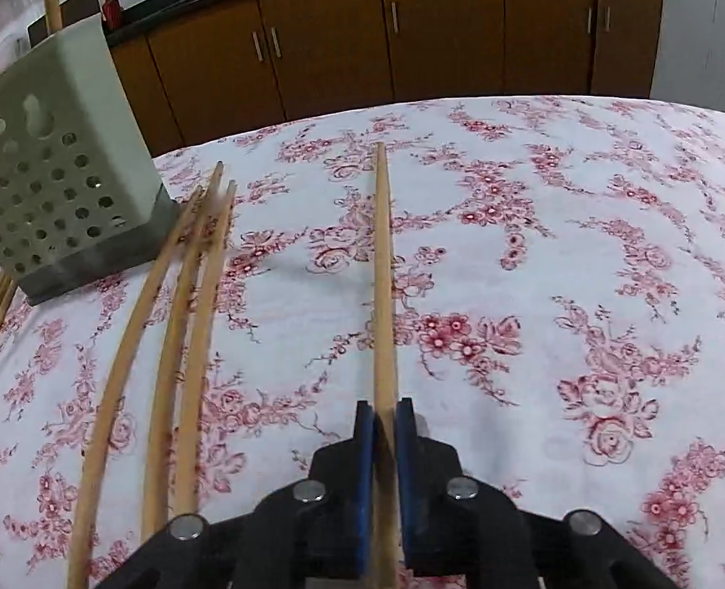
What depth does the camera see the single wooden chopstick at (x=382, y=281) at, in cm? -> Maybe 17.0cm.
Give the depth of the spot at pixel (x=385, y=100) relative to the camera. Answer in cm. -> 125.3cm or so.
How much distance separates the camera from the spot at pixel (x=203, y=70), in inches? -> Roughly 42.0in.
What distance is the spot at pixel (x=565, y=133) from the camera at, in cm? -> Around 25.0cm.
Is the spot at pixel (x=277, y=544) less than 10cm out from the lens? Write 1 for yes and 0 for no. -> 1
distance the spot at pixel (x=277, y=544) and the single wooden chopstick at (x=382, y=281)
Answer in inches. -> 4.9in or so.
